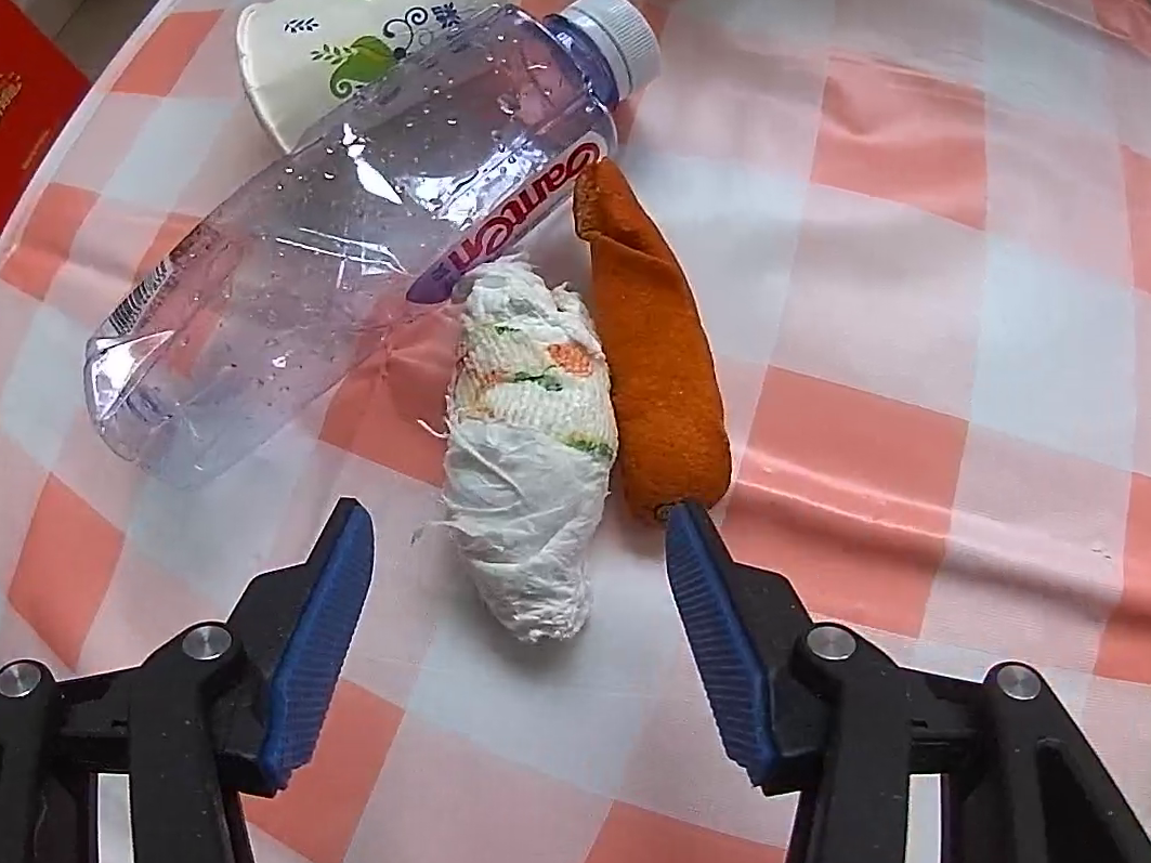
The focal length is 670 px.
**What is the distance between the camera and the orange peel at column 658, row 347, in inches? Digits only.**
5.9

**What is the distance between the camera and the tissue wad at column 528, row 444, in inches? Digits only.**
5.3

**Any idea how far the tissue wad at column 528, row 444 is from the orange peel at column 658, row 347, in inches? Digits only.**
1.5

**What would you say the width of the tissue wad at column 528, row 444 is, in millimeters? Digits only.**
36

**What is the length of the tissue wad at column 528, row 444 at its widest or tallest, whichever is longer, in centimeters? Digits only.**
8.3

